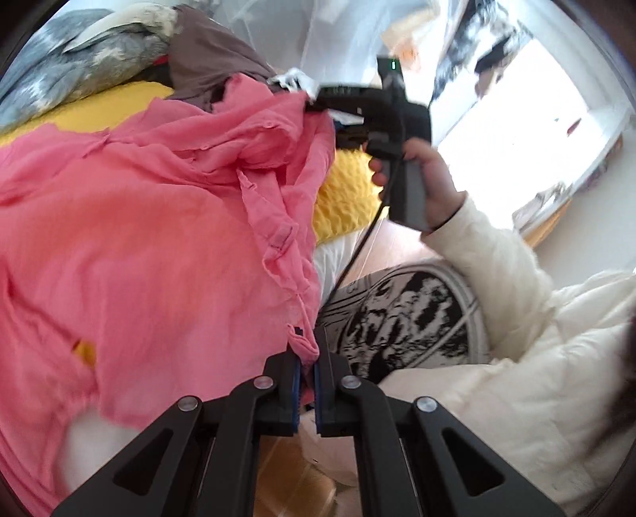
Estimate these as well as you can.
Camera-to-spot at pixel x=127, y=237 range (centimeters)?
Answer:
Approximately 14.2 cm.
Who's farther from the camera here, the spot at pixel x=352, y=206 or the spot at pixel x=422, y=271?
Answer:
The spot at pixel x=352, y=206 lies farther out.
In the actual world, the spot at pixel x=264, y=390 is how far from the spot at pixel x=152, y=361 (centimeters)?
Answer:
Roughly 10.7 cm.
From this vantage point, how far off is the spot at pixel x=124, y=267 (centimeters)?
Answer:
I'd say 13.1 cm.
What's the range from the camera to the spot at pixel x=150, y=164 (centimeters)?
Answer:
That's 18.4 cm.
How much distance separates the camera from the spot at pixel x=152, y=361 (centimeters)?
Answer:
Maybe 12.5 cm.
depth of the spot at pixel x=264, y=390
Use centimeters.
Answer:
Somewhere near 6.8 cm.
